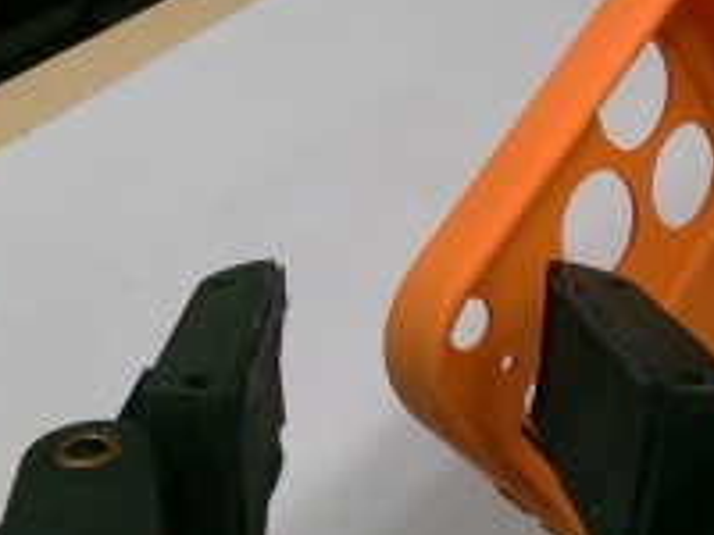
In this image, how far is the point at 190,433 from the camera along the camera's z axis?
0.255ft

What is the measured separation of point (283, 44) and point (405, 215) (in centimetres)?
16.4

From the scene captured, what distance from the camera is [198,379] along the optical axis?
0.081 meters

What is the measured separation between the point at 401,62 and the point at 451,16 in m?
0.053

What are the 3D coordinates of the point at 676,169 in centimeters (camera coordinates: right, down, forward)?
(14.3, -4.4, 34.9)

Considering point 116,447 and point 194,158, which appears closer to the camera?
point 116,447

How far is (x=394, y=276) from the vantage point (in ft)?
1.058

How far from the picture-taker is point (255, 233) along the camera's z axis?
0.349 metres

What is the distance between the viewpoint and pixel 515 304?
4.17 inches

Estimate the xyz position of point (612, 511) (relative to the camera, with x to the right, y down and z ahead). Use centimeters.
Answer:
(2.7, 2.6, 8.0)

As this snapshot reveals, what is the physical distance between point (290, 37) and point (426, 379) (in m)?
0.398

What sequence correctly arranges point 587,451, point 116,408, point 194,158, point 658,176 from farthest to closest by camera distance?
1. point 194,158
2. point 658,176
3. point 116,408
4. point 587,451

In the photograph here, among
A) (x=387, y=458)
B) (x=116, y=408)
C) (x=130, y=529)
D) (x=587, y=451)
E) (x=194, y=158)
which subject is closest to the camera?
(x=130, y=529)

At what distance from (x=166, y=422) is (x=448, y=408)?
36 mm

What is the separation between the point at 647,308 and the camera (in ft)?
0.298

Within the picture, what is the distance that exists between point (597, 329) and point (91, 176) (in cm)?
35.0

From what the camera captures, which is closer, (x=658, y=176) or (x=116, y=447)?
(x=116, y=447)

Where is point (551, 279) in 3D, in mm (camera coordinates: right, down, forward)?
(25, 2, 99)

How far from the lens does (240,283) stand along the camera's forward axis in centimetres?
10.4

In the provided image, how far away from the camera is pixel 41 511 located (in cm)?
6.4

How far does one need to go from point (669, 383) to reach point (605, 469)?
0.049 ft

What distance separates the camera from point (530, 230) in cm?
10.6

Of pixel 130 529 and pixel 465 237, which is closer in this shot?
pixel 130 529
